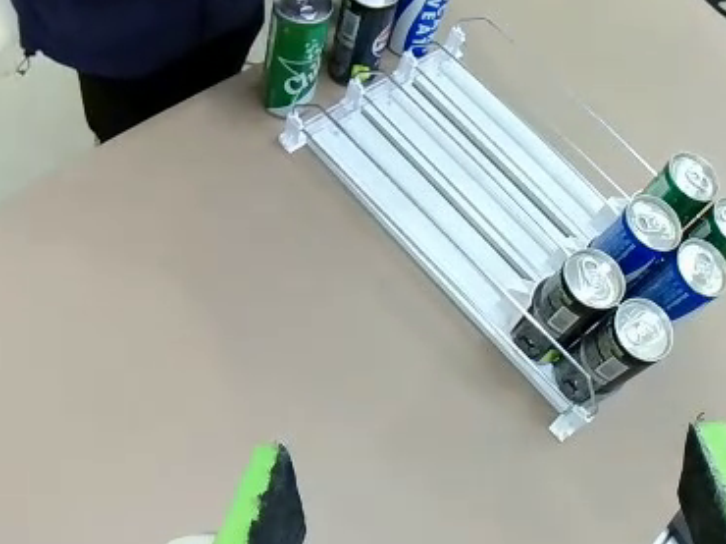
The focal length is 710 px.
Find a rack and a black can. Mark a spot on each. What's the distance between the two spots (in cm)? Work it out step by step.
Rack: pixel (469, 183), depth ≈ 69.5 cm
Black can: pixel (587, 283), depth ≈ 52.8 cm
Gap in the image plane ≈ 12.9 cm
Depth gap = 69.5 - 52.8 = 16.7 cm
Distance = √(gap in the image plane² + depth gap²) = √(12.9² + 16.7²) = 21.1 cm
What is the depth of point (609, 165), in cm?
77.0
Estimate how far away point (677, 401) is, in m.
0.660
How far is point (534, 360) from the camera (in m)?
0.624
